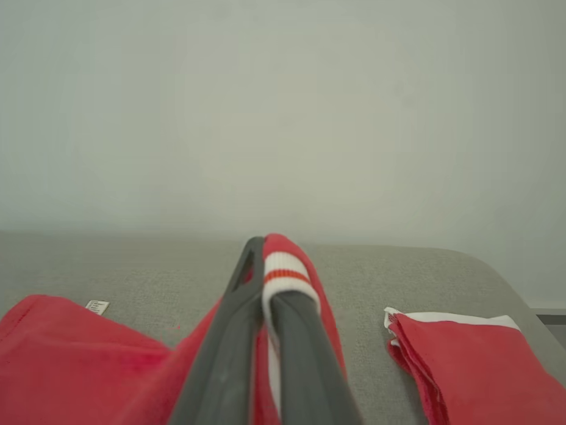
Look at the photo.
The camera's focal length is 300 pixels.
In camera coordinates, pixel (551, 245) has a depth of 61 cm.
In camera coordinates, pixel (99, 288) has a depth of 36 cm.
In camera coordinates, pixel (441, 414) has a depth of 21 cm.
